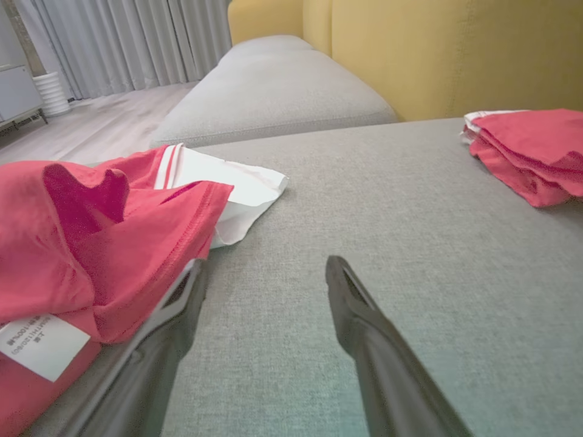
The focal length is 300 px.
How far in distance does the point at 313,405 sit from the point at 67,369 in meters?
0.127

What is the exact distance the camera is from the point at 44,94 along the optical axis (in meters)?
2.615

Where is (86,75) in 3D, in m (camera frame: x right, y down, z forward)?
(-2.353, -1.656, 3.300)

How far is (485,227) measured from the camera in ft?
0.726

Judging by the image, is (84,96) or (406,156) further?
(84,96)

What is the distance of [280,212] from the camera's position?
24.8cm

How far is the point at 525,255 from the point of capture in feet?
0.654

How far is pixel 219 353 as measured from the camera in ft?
0.508

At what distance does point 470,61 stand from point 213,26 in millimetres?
3402

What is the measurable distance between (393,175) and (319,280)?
146 mm

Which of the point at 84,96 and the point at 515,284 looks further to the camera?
the point at 84,96

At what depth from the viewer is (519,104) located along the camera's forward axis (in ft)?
1.844

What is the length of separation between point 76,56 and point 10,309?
425.7 cm

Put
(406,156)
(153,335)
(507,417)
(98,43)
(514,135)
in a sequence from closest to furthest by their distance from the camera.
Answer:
(153,335), (507,417), (514,135), (406,156), (98,43)

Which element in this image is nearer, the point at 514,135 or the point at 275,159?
the point at 514,135

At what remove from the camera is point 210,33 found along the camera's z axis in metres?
3.245

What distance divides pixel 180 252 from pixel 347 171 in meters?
0.185

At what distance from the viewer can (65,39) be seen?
122.22 inches

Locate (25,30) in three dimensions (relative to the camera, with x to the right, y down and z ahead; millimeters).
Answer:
(-2407, -1727, 2518)

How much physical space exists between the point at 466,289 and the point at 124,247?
209 millimetres

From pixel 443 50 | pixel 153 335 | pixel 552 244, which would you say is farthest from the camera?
pixel 443 50

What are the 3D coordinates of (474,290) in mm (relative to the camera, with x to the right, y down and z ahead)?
(106, 42, 179)

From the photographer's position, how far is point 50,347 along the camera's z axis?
12.6 centimetres
